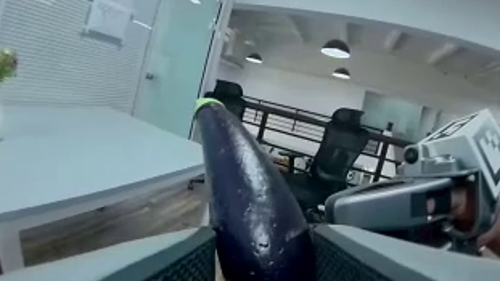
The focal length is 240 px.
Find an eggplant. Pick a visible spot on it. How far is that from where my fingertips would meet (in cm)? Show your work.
Where the fingertips would meet: at (287, 220), depth ~ 11.0 cm
Eggplant: at (251, 212), depth ~ 9.6 cm
Ahead = object depth - fingertip depth = 9.6 - 11.0 = -1.4 cm
Right of the fingertips ~ -1.6 cm
Down from the fingertips ~ -1.0 cm
Total distance = sqrt(ahead**2 + right**2 + down**2) = sqrt((-1.4)**2 + (-1.6)**2 + (-1.0)**2) = 2.3 cm
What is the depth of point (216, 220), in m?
0.100
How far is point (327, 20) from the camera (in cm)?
271.2
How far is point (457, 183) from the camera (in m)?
0.189
